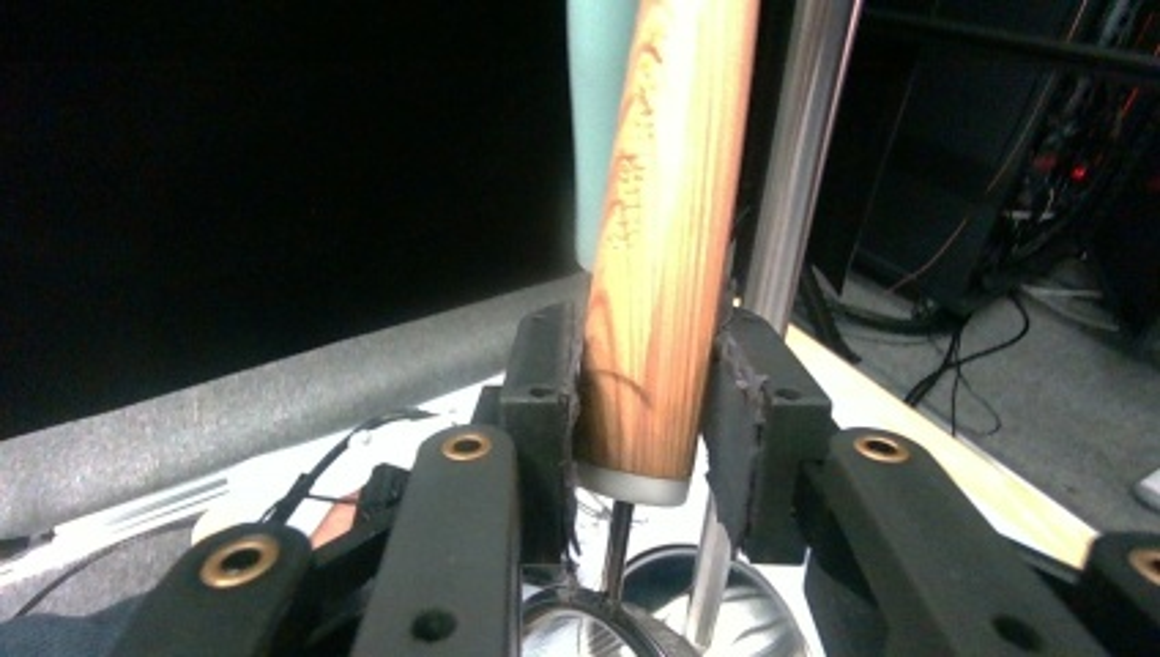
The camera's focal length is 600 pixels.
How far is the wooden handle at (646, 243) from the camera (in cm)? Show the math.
Actual span ≈ 2.0 cm
Endpoints: (602, 236), (723, 256)
Apparent span = √((723 - 602)² + (256 - 236)²) = 123 px
Distance = focal length × actual span / apparent span = 600 × 2.0 / 123 = 9.8 cm
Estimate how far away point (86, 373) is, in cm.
112.6
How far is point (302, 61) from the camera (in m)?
0.985
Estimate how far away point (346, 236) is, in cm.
122.0
